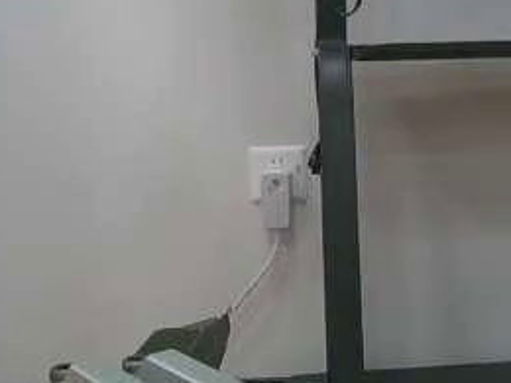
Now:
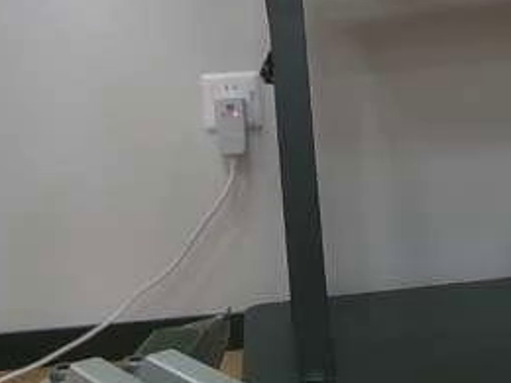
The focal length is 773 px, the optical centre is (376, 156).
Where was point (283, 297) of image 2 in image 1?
[322, 369]
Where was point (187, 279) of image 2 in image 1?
[226, 345]
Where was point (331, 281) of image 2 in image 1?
[368, 351]
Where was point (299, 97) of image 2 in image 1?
[346, 198]
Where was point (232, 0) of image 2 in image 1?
[283, 75]
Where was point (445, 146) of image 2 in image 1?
[487, 226]
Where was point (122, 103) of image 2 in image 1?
[171, 171]
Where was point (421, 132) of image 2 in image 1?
[464, 211]
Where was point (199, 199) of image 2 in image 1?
[241, 267]
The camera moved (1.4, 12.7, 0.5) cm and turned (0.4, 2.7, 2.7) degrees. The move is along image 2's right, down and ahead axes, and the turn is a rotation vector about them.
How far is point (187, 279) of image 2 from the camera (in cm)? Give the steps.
Same point in image 1: (226, 345)
Lens distortion: small
With the camera's turn undone = (226, 345) rotated by (-0.4, -2.7, -2.7) degrees = (197, 360)
Disparity in y = 360 - 279 = 81 px
Pixels from centre = 360 - 156 = 204 px
Depth = (focal length * move down - pixels from centre * move ahead) / disparity = (773 * 12.7 - 204 * 0.5) / 81 = (9817.1 - 102) / 81 = 9715.1 / 81 = 119.9 cm
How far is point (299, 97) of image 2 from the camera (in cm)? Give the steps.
Same point in image 1: (346, 198)
Lens distortion: small
With the camera's turn undone = (346, 198) rotated by (-0.4, -2.7, -2.7) degrees = (312, 206)
Disparity in y = 206 - 97 = 109 px
Pixels from centre = 206 - 156 = 50 px
Depth = (focal length * move down - pixels from centre * move ahead) / disparity = (773 * 12.7 - 50 * 0.5) / 109 = (9817.1 - 25) / 109 = 9792.1 / 109 = 89.8 cm
